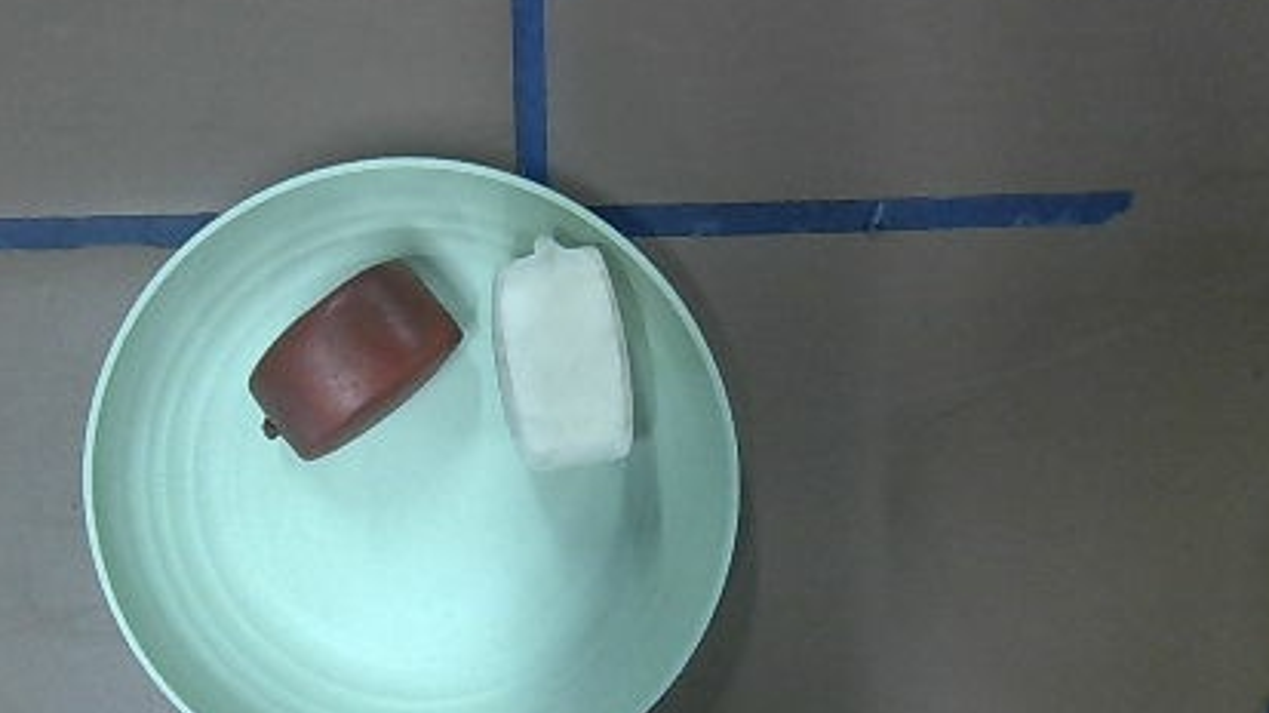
Input: the reddish-brown bun at 357,361, width
Output: 36 mm
Input: will need to grip the cream-white bun at 563,351, how wide is it
Output: 37 mm
Input: distance from camera to the cream-white bun at 563,351?
Output: 406 mm
